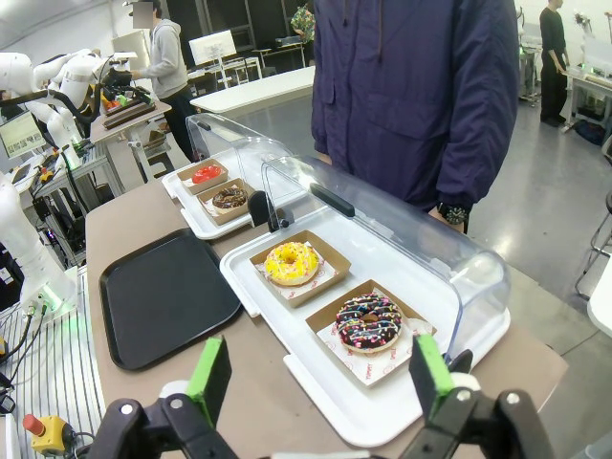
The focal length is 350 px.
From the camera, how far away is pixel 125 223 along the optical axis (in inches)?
34.70

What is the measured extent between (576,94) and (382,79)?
3.465 meters

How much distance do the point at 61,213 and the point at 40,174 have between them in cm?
42.4

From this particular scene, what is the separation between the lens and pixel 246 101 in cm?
174.0

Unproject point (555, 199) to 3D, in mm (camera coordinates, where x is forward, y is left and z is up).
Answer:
(1993, -1765, 266)

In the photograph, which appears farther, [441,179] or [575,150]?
[575,150]

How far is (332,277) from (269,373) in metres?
0.186

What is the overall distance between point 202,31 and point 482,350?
558.8 centimetres

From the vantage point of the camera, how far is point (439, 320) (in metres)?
0.482

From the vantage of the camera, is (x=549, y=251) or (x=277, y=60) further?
(x=277, y=60)

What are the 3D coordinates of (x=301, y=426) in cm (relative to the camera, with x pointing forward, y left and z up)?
(39.1, 0.6, -23.9)

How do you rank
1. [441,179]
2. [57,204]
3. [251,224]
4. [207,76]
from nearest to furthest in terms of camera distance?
[441,179]
[251,224]
[57,204]
[207,76]

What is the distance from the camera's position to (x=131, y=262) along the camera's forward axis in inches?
28.62

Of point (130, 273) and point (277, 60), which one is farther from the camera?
point (277, 60)

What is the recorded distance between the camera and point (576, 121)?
2736 mm

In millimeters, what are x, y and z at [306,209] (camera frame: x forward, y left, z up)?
(721, 0, 56)

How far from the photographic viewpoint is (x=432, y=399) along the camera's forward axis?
10.2cm

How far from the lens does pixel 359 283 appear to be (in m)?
0.572

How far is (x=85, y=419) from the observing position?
0.551 metres

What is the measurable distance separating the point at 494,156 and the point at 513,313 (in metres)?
1.078

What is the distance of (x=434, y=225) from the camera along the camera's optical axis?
1.347 feet

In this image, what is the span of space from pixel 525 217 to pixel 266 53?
4.323 metres

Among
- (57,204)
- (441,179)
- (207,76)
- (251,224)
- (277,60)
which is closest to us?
(441,179)
